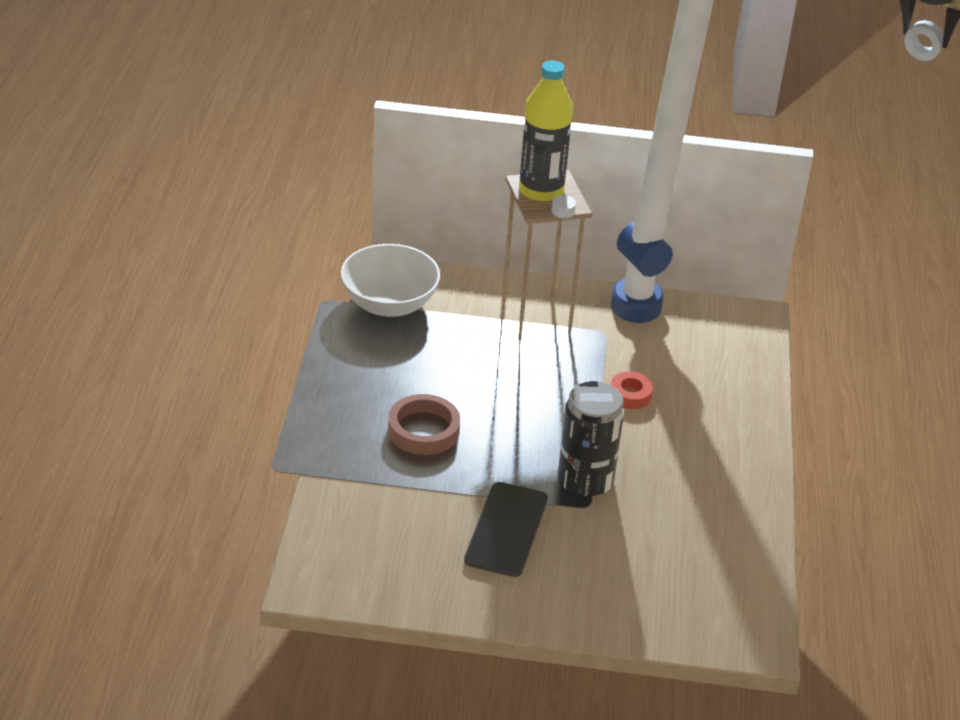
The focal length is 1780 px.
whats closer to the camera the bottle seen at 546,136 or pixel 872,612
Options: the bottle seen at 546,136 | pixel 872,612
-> the bottle seen at 546,136
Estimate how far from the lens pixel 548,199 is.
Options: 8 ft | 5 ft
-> 8 ft
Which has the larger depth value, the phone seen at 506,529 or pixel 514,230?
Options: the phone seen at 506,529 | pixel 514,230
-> pixel 514,230
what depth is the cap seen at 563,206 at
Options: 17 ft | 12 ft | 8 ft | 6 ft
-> 8 ft
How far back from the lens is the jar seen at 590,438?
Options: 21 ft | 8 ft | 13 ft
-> 8 ft
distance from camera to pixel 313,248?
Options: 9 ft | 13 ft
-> 13 ft
